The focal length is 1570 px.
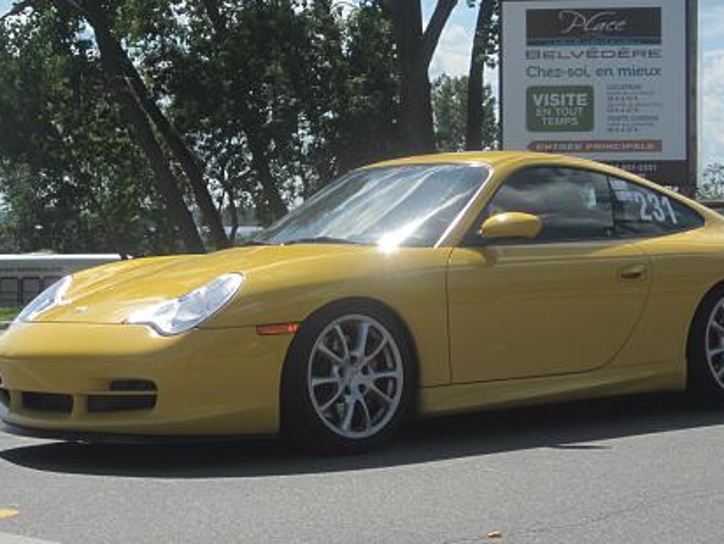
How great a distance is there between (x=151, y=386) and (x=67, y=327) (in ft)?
2.05

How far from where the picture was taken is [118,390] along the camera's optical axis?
6908mm

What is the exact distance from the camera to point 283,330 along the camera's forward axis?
7.03 metres

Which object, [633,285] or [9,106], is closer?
[633,285]

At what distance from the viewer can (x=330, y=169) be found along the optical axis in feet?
136

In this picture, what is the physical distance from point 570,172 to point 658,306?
0.85 metres

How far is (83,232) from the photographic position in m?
78.4

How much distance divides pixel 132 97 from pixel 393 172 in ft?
92.2

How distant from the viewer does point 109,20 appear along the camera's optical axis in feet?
117

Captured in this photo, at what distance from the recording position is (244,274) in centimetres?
714

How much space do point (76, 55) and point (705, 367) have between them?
2959 centimetres

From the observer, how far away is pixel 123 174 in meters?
43.7

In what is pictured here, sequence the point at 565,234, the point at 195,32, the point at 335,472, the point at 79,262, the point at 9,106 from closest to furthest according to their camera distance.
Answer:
the point at 335,472 < the point at 565,234 < the point at 9,106 < the point at 195,32 < the point at 79,262

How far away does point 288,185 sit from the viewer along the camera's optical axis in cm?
4522

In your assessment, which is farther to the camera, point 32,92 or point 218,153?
point 218,153

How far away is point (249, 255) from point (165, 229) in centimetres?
6042

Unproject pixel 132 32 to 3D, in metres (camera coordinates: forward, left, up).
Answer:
(36.84, 5.42, 5.65)

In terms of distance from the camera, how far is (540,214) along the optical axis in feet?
26.8

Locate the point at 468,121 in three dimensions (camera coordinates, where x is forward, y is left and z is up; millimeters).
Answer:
(40533, -2758, 3869)

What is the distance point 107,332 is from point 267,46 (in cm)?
3217

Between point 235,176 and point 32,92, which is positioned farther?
point 235,176

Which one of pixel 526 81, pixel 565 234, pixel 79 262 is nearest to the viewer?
pixel 565 234

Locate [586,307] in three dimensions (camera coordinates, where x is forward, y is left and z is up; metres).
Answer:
(8.09, -1.15, -0.19)
